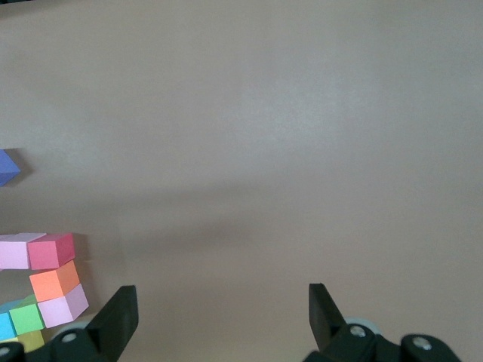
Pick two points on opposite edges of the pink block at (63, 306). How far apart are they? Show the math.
True size ~ 6.0 cm
Opposite edges: (59, 297), (71, 321)
Apparent size = sqrt((71 - 59)**2 + (321 - 297)**2) = 27 px
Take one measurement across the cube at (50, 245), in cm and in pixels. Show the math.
True size ~ 7.3 cm
Opposite edges: (49, 234), (52, 268)
Apparent size = sqrt((52 - 49)**2 + (268 - 234)**2) = 34 px
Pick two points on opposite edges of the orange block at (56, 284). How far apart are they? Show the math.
True size ~ 6.0 cm
Opposite edges: (51, 270), (60, 296)
Apparent size = sqrt((60 - 51)**2 + (296 - 270)**2) = 28 px
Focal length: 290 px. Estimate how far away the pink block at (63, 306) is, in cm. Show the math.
Depth = focal length * true size / apparent size = 290 * 6.0 / 27 = 64.4 cm
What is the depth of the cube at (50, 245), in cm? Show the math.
Depth = focal length * true size / apparent size = 290 * 7.3 / 34 = 62.3 cm
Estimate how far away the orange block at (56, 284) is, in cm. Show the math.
Depth = focal length * true size / apparent size = 290 * 6.0 / 28 = 62.1 cm
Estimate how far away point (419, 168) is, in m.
0.615
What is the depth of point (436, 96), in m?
0.596
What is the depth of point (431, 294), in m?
0.648
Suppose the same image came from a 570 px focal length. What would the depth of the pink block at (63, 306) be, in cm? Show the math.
Depth = focal length * true size / apparent size = 570 * 6.0 / 27 = 126.7 cm
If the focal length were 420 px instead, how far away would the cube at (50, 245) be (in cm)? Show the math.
Depth = focal length * true size / apparent size = 420 * 7.3 / 34 = 90.2 cm
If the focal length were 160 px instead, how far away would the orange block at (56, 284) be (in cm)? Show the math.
Depth = focal length * true size / apparent size = 160 * 6.0 / 28 = 34.3 cm
